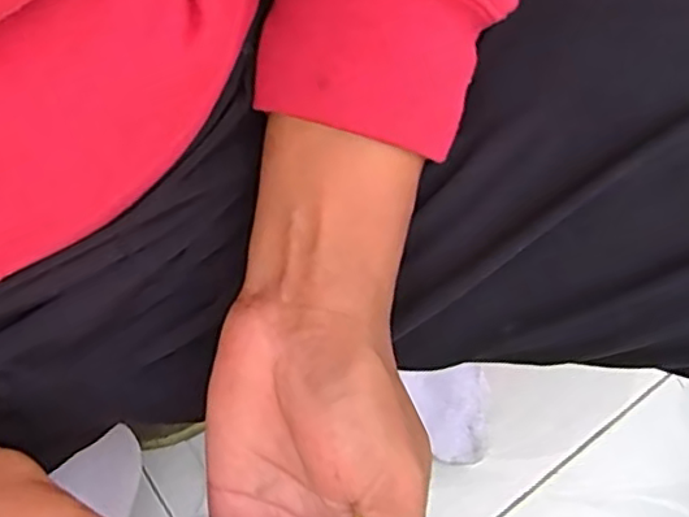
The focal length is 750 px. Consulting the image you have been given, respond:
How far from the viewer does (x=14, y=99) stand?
0.218m

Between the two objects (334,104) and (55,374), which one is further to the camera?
(55,374)

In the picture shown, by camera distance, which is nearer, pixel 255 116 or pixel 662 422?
pixel 255 116

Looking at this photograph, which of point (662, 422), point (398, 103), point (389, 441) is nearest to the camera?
point (389, 441)

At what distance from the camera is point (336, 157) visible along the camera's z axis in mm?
287

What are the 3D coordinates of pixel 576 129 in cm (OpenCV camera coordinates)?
(9.6, -5.4, 30.8)

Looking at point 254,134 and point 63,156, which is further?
point 254,134

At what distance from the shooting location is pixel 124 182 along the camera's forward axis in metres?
0.255

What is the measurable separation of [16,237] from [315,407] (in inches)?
4.60

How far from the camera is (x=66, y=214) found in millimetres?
246

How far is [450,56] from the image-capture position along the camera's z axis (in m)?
0.301

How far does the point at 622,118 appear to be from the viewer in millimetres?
306

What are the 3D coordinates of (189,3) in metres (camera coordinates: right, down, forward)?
(-0.053, -0.087, 0.252)

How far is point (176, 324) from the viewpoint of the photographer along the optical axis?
32.8cm

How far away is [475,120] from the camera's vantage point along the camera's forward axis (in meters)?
0.318

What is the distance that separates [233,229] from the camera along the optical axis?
32.0cm

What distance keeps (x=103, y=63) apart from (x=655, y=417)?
52.4 cm

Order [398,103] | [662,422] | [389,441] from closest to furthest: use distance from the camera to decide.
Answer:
[389,441] → [398,103] → [662,422]

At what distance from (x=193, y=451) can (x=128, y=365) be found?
296 mm

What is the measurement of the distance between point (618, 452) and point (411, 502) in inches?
14.55

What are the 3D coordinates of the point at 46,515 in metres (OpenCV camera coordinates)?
(-0.105, 0.090, 0.265)

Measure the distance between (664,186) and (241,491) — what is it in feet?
0.695

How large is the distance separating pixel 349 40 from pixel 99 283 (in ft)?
0.444
